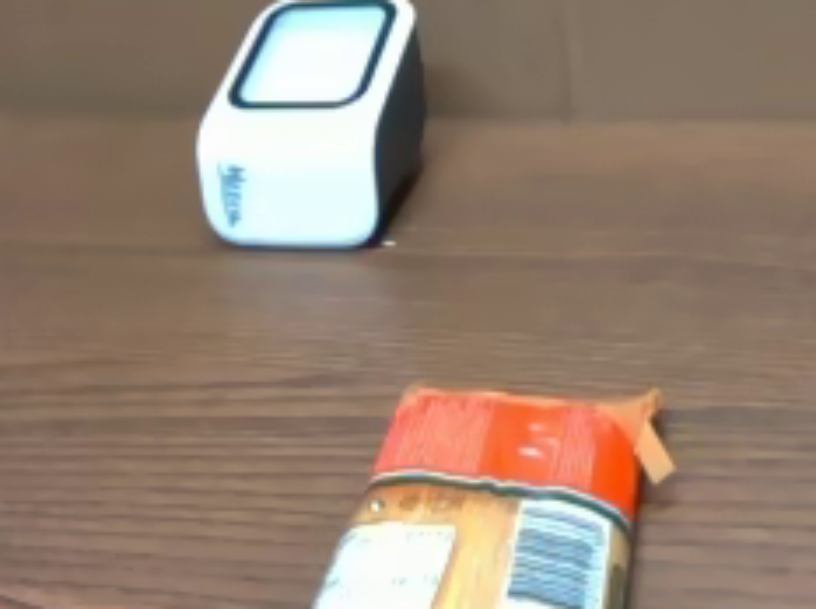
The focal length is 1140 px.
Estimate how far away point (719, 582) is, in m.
0.331
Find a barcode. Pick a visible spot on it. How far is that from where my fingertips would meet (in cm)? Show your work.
Where the fingertips would meet: pixel (523, 584), depth ≈ 9.5 cm
Barcode: pixel (555, 586), depth ≈ 30.0 cm
Forward = object depth - fingertip depth = 30.0 - 9.5 = 20.5 cm
Right of the fingertips ≈ 0.8 cm
Down from the fingertips ≈ 7.6 cm
Total distance = √(forward² + right² + down²) = √(20.5² + 0.8² + 7.6²) = 21.9 cm
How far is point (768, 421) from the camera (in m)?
0.395
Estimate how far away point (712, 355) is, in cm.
43.2
